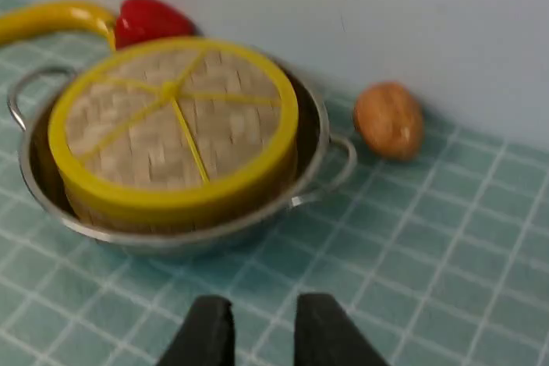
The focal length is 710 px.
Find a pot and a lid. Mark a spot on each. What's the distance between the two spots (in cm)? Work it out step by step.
Pot: pixel (189, 243), depth: about 56.5 cm
Lid: pixel (175, 120), depth: about 61.2 cm
Offset in the image plane: about 10.2 cm
Depth offset = 61.2 - 56.5 = 4.7 cm
Straight-line distance = sqrt(offset in the image plane^2 + depth offset^2) = sqrt(10.2^2 + 4.7^2) = 11.2 cm
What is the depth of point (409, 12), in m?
0.669
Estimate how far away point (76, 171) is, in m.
0.599
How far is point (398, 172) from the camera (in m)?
0.686
